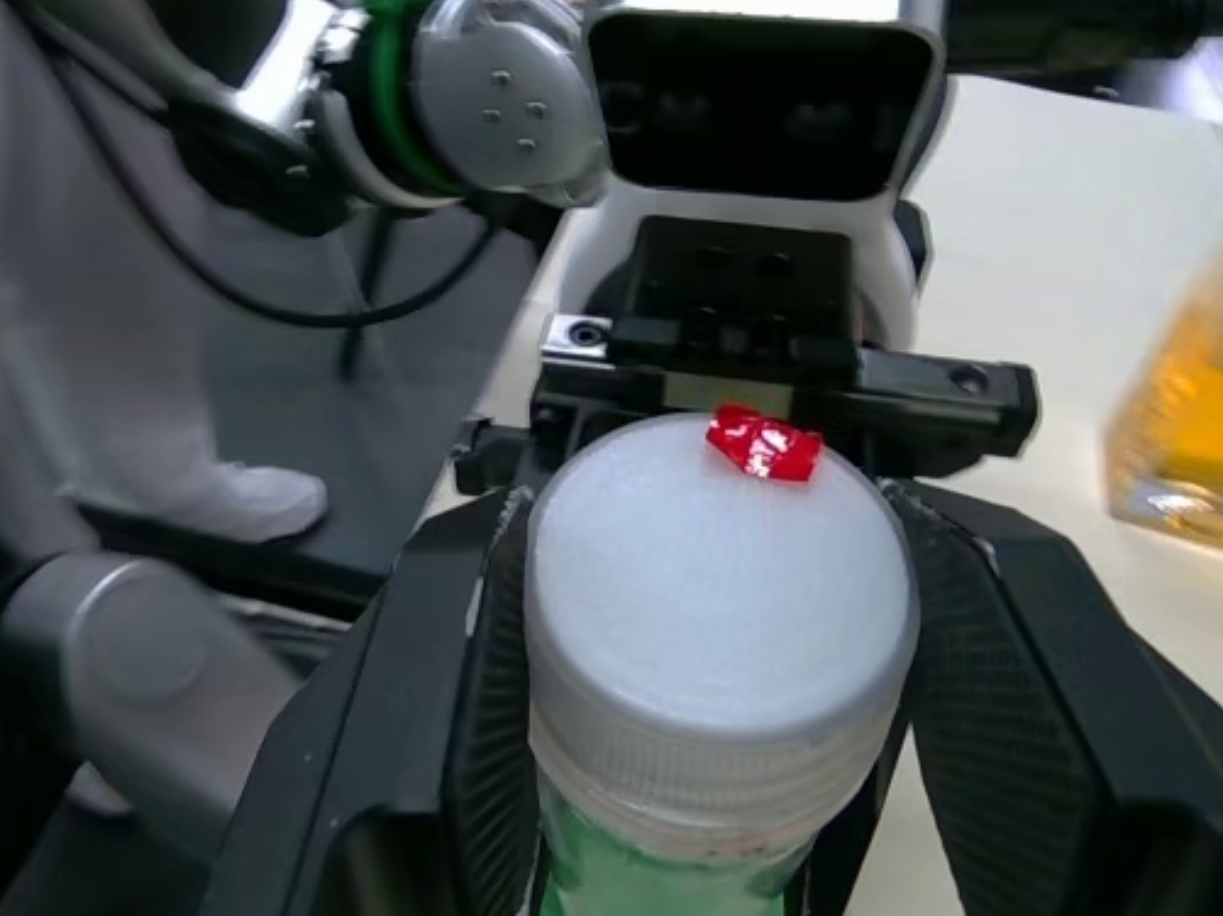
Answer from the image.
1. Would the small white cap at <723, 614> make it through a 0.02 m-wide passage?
no
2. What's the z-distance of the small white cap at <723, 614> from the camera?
About 8.4 cm from the camera.
